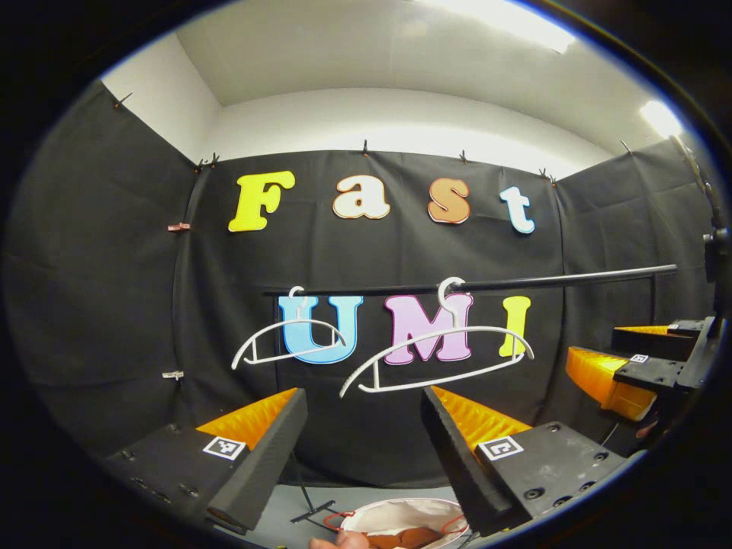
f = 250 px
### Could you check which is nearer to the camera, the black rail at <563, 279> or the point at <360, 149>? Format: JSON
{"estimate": "black rail at <563, 279>"}

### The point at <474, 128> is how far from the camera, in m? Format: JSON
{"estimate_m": 1.361}

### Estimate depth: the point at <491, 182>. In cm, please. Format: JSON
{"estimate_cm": 104.4}

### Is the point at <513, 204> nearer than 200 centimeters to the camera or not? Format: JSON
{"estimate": true}

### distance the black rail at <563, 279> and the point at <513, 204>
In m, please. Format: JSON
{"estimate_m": 0.971}

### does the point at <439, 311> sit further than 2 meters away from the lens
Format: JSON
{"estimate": false}

